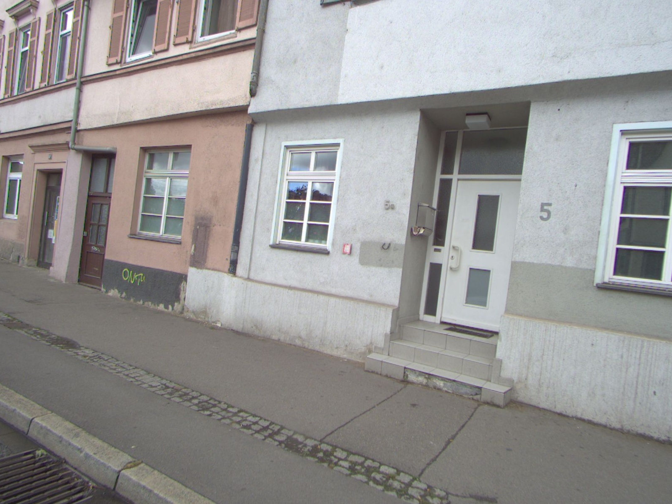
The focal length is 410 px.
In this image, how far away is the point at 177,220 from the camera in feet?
27.2

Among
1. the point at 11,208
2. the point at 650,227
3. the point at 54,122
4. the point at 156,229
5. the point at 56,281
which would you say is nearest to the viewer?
the point at 650,227

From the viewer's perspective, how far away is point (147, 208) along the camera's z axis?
8.82m

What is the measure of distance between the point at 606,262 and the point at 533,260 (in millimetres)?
710

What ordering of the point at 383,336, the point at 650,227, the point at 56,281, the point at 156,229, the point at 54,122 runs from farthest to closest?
the point at 54,122, the point at 56,281, the point at 156,229, the point at 383,336, the point at 650,227

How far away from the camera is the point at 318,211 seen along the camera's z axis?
6.86 metres

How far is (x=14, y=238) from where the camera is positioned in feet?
37.9

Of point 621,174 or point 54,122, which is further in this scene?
point 54,122

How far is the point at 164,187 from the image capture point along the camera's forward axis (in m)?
8.40

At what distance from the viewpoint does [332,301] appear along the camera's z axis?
5961 millimetres

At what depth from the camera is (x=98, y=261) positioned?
9.64m

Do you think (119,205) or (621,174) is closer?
(621,174)

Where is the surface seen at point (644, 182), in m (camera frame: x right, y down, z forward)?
(3.24, -0.70, 4.41)

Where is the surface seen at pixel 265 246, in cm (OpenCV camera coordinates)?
(-119, -9, 696)

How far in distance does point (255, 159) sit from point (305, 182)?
1.08 m

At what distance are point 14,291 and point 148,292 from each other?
258 cm

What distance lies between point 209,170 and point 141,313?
9.24 feet

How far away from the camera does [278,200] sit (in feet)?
22.6

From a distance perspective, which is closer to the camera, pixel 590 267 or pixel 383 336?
pixel 590 267

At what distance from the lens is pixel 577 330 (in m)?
4.37

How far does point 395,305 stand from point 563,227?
2204mm

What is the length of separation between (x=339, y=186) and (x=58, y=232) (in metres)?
7.84

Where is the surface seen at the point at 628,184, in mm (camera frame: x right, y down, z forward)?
(3123, -695, 4474)
